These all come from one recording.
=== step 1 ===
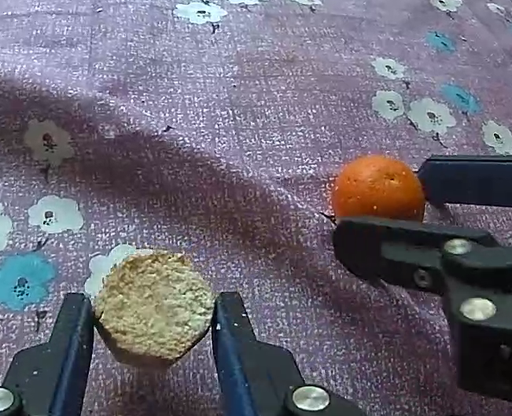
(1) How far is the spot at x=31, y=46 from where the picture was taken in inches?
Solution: 8.0
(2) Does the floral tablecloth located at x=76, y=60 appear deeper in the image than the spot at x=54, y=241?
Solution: yes
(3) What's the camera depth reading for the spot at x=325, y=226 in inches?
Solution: 6.3
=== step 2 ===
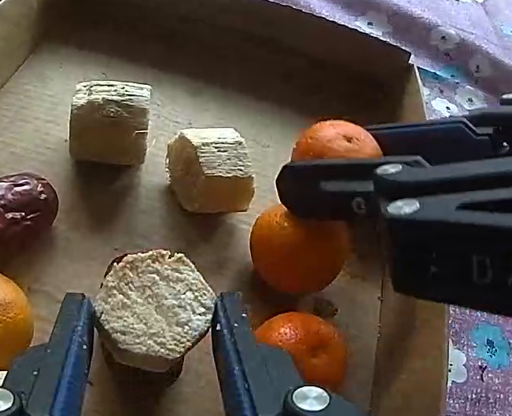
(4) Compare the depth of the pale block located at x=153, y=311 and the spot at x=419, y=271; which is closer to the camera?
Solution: spot at x=419, y=271
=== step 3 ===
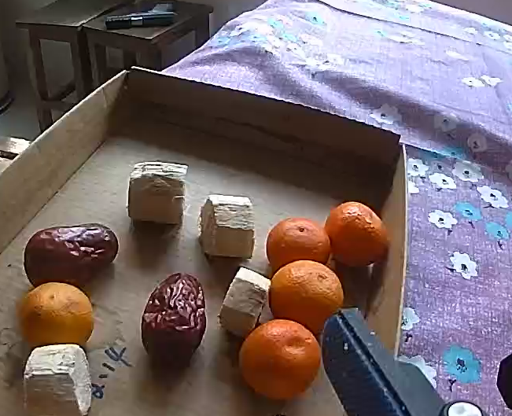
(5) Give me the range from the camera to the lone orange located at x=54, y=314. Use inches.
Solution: 7.2
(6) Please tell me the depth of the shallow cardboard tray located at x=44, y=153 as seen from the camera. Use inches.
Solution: 10.3
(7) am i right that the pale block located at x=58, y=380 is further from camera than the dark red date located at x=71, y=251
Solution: no
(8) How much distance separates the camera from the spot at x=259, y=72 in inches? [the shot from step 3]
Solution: 17.3
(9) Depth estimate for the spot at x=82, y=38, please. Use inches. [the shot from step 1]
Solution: 8.3
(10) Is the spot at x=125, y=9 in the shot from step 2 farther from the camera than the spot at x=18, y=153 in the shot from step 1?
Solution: yes
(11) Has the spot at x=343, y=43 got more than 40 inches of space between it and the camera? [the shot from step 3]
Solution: no
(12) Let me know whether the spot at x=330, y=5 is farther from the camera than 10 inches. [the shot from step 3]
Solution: yes
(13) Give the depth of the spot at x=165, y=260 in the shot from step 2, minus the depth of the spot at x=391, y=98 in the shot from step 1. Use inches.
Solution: -4.1
